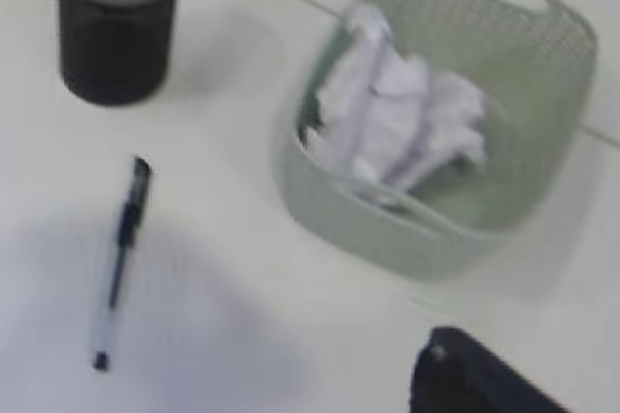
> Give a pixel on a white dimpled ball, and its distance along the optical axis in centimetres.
not in this picture
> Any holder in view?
yes
